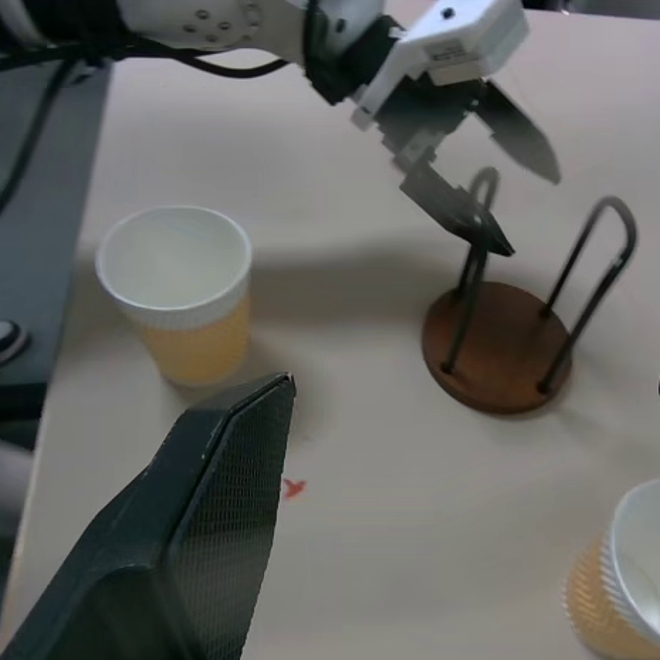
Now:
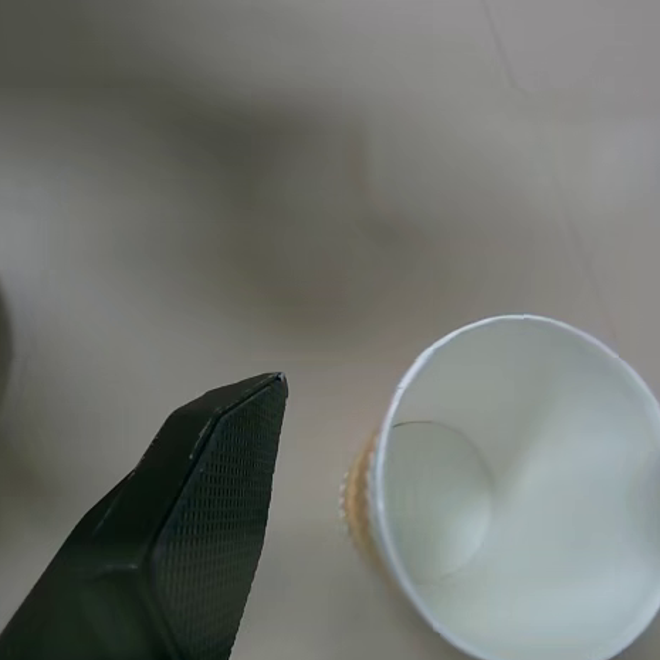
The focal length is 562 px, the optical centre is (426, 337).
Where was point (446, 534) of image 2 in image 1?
hidden
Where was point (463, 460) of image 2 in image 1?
[645, 587]
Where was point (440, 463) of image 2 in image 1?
[629, 587]
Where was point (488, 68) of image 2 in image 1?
[637, 322]
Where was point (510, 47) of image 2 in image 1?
[650, 306]
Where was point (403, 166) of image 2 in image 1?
[587, 390]
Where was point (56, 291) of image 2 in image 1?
[403, 468]
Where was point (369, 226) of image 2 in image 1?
[570, 429]
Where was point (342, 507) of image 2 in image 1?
[571, 607]
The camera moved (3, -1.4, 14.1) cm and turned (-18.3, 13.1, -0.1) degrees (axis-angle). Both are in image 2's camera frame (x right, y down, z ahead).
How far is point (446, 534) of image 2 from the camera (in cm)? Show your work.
Same point in image 1: hidden, so can't triangulate
Depth ≈ 19.1 cm
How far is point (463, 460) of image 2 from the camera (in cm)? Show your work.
Same point in image 1: (645, 587)
Lens distortion: small
With the camera's turn undone = (645, 587) rotated by (18.3, -13.1, 0.1) degrees = (495, 385)
Parallax in y = 385 − 460 = -75 px
Pixels from centre = 385 − 337 = 48 px
Depth = (focal length × move down − pixels from centre × move ahead) ÷ parallax = (562 × (-1.4) − 48 × 14.1) ÷ (-75) = (-786.8 − 676.8) ÷ (-75) = -1463.6 ÷ (-75) = 19.5 cm
